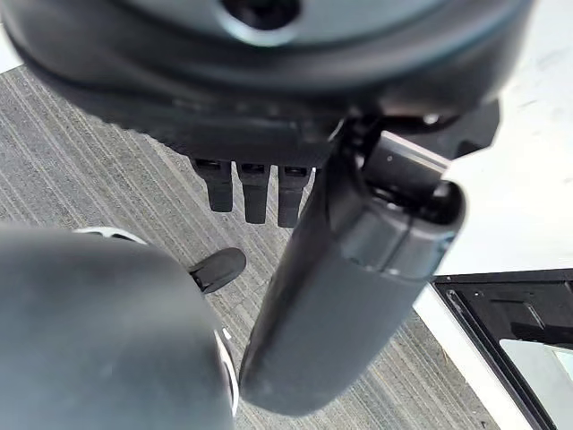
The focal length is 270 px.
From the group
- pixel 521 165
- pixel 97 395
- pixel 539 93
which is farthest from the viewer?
pixel 521 165

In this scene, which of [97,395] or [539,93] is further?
[539,93]

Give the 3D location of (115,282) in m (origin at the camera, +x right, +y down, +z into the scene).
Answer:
(-0.069, 0.021, 0.102)

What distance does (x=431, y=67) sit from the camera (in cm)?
4.3

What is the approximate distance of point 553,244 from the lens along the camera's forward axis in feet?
1.153

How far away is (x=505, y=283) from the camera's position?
1.547ft

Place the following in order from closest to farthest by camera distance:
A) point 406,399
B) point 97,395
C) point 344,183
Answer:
point 344,183
point 97,395
point 406,399

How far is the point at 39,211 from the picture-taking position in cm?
51.2

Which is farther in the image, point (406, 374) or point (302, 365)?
point (406, 374)

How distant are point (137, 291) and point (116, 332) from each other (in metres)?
0.020

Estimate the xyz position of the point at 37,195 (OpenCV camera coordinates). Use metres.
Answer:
(-0.496, -0.057, 0.514)

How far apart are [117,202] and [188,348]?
54.3cm

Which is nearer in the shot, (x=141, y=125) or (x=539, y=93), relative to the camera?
(x=141, y=125)

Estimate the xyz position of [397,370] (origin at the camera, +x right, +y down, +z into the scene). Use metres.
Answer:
(0.243, 0.357, 0.670)

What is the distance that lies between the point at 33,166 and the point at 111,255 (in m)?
0.606

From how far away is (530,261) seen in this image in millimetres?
398

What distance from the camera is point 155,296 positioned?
11.3cm

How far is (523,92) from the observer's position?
0.272m

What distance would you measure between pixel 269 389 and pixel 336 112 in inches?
2.87

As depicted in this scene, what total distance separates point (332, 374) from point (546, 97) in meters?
0.341

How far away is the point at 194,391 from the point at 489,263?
0.521 metres

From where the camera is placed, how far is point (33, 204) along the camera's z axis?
1.675 feet

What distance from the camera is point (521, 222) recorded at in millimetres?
368
